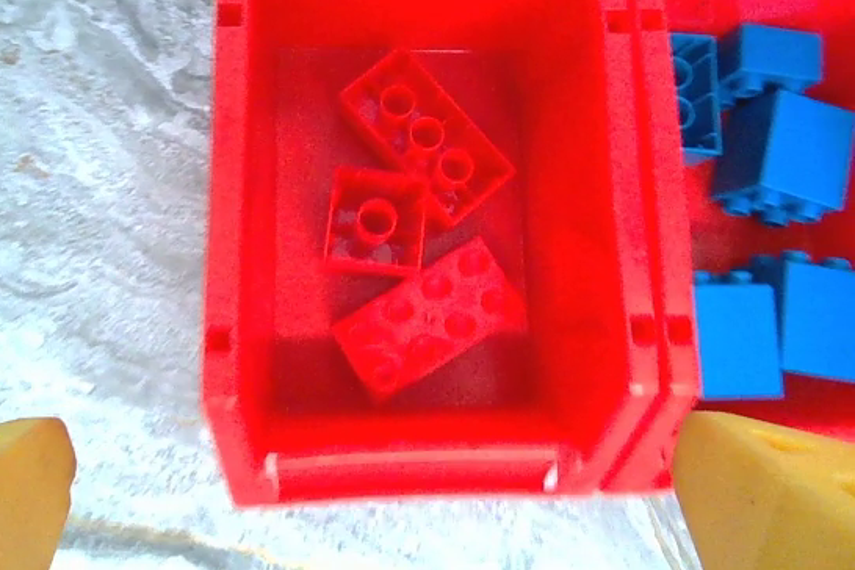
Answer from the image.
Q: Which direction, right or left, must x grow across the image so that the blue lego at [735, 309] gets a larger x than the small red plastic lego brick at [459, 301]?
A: Right
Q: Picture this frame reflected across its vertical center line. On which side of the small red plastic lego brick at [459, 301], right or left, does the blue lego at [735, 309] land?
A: Left
